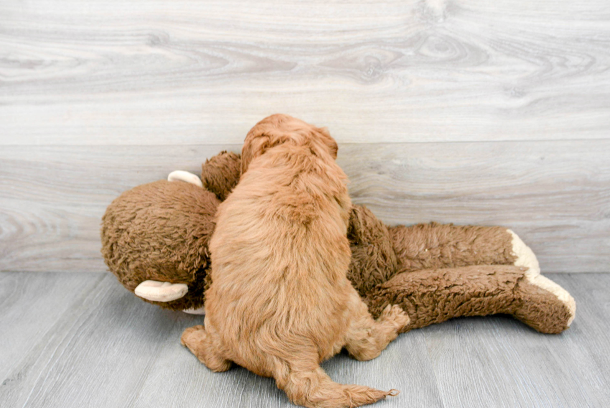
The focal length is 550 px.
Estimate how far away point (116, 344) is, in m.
0.644
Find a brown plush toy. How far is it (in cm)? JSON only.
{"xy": [378, 256], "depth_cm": 66.1}
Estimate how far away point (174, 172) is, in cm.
68.4
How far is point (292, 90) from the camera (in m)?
0.670
